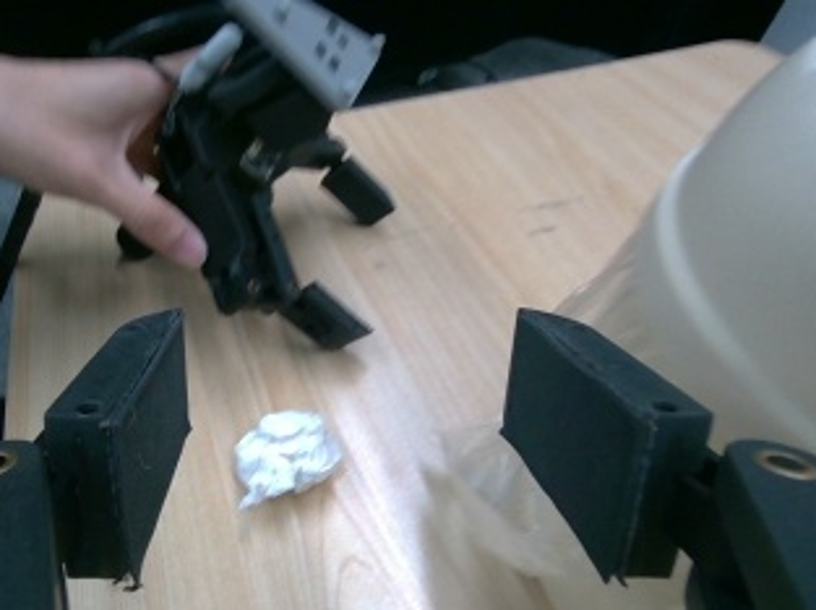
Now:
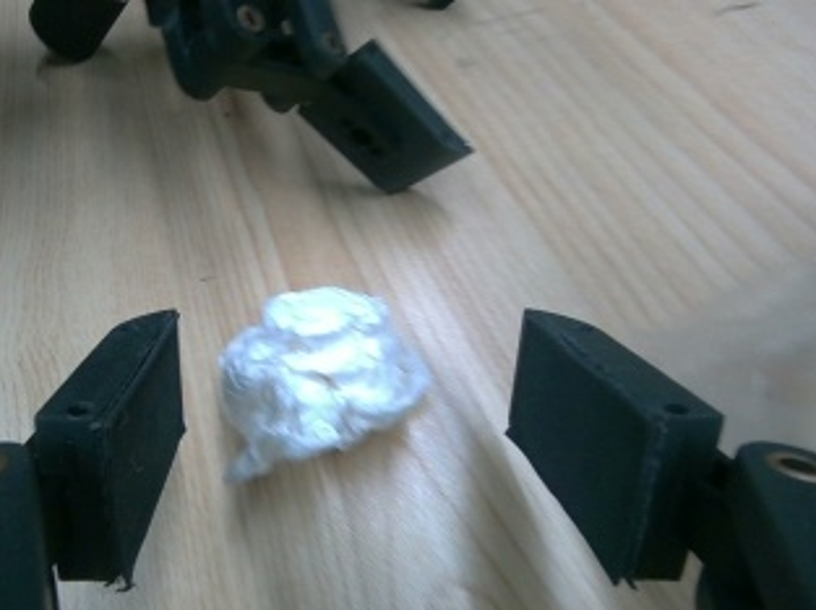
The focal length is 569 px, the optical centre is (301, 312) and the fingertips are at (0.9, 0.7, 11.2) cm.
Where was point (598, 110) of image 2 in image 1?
[453, 297]
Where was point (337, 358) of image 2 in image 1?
[294, 447]
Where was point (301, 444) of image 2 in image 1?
[276, 489]
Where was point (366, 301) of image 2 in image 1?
[310, 417]
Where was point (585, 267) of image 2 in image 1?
[435, 395]
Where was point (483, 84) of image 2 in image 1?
[389, 280]
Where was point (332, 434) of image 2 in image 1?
[292, 483]
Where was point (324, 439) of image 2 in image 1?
[288, 485]
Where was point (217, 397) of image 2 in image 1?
[234, 469]
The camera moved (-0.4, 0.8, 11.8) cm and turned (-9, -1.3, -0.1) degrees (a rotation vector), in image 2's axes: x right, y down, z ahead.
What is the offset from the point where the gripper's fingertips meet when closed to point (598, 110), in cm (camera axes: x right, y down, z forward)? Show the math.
Same point in image 1: (453, 297)
Lens distortion: small
Corrected for the turn = (453, 297) rotated by (9, 1.3, 0.1) degrees = (470, 206)
Disparity in x = 470 - 598 = -128 px
Pixels from centre = 470 - 301 = 169 px
Depth = (focal length · move right - pixels from centre · move ahead) / disparity = (569 · (-0.4) - 169 · 11.8) / (-128) = (-227.6 - 1994.2) / (-128) = -2221.8 / (-128) = 17.4 cm
Right of the camera = (x - centre x) · depth / focal length = (598 - 301) · 17.4 / 569 = 9.1 cm
Down from the camera = (y - centre y) · depth / focal length = (110 - 312) · 17.4 / 569 = -6.2 cm
Offset = (right, down, depth) - fingertips = (9.1, -6.2, 17.4) - (0.9, 0.7, 11.2) = (8.2, -6.9, 6.2) cm
If I closed now, would that point be between the fingertips? no
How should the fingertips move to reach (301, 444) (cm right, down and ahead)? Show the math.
Same point in image 1: (276, 489)
Lens distortion: small
Corrected for the turn = (276, 489) rotated by (9, 1.3, 0.1) degrees = (289, 395)
Disparity in y = 395 - 444 = -49 px
Pixels from centre = 395 - 312 = 83 px
Depth = (focal length · move down - pixels from centre · move ahead) / disparity = (569 · 0.8 - 83 · 11.8) / (-49) = (455.2 - 979.4) / (-49) = -524.2 / (-49) = 10.7 cm
Right of the camera = (x - centre x) · depth / focal length = (301 - 301) · 10.7 / 569 = 0.0 cm
Down from the camera = (y - centre y) · depth / focal length = (444 - 312) · 10.7 / 569 = 2.5 cm
Offset = (right, down, depth) - fingertips = (0.0, 2.5, 10.7) - (0.9, 0.7, 11.2) = (-0.9, 1.8, -0.5) cm
If I closed now, would that point be between the fingertips? maybe
